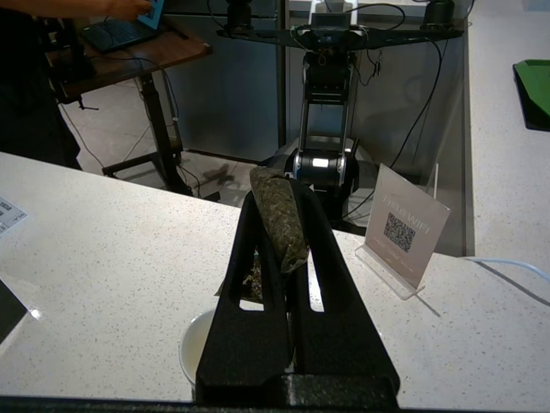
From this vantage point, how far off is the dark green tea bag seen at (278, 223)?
4.1 in, roughly.
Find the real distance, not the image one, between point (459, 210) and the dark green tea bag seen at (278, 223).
That's roughly 27.3 in.
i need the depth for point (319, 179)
I'd say 51.4 in.
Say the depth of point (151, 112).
Approximately 59.0 in.
